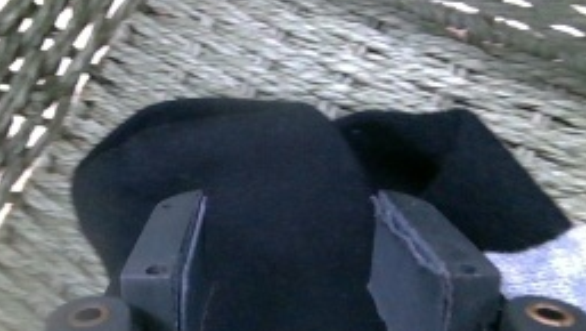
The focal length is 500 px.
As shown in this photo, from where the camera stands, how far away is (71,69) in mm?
154

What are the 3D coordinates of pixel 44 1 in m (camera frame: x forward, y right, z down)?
(0.134, -0.069, -0.045)

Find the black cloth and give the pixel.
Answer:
[267,156]

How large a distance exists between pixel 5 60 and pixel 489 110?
0.439 ft

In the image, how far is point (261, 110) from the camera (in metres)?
0.141

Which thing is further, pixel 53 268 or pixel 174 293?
pixel 53 268

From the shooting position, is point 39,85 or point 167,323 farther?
point 39,85

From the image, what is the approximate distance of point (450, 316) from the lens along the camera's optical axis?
0.071 m

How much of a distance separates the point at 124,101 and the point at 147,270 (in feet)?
0.346

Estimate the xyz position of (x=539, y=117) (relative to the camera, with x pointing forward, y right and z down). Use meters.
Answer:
(0.143, 0.067, -0.013)

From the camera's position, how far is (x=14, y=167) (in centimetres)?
14.9

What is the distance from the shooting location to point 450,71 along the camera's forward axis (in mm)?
150

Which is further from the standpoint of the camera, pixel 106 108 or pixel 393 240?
pixel 106 108

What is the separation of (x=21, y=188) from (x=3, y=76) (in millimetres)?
43

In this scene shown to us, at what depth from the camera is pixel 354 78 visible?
0.154 m

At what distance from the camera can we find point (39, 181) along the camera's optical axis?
15.9 cm

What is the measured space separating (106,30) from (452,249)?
0.437 ft

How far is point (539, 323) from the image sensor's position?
67 mm
